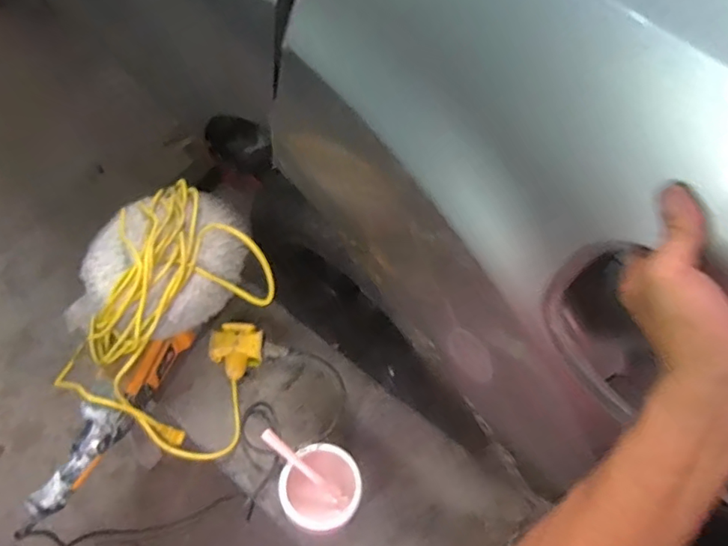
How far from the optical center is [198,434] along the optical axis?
0.766m

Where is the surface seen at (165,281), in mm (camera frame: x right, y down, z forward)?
(-268, 11, 706)

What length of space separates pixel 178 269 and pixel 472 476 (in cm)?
50.2

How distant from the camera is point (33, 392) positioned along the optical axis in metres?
1.445

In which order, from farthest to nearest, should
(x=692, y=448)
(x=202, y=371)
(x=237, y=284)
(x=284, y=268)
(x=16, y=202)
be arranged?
(x=16, y=202)
(x=284, y=268)
(x=202, y=371)
(x=237, y=284)
(x=692, y=448)

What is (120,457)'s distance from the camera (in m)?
1.329

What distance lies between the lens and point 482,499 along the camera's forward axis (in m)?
0.736

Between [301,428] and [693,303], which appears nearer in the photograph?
[693,303]

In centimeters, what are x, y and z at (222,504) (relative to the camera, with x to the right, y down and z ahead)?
(-34.3, 56.0, 126.9)

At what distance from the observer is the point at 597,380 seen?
0.459m

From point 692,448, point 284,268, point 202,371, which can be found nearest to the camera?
point 692,448

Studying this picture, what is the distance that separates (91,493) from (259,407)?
774 millimetres

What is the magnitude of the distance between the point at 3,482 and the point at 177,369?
84.0 centimetres

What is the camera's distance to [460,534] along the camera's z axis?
2.376 ft

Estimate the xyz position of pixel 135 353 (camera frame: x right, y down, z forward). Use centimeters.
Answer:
(-30.4, 10.7, 69.5)

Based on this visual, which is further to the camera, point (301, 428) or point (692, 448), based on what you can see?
point (301, 428)

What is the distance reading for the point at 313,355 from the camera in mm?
819

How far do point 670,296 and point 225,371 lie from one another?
0.638 metres

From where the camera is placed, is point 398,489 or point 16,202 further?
point 16,202

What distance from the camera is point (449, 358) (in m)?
0.672

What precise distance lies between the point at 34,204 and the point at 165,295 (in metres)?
1.242

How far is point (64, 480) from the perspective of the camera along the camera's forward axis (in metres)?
0.689

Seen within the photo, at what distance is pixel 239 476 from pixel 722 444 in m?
0.610
